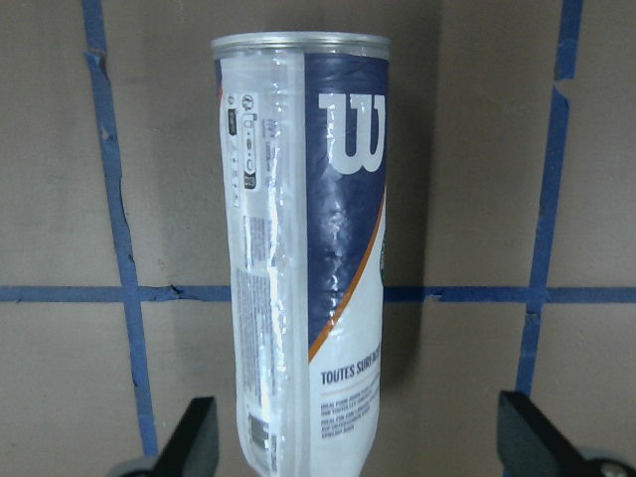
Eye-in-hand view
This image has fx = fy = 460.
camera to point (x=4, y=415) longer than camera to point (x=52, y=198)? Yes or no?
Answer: yes
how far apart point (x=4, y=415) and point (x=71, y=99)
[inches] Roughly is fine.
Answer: 8
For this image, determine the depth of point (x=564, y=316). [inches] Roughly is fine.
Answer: 11
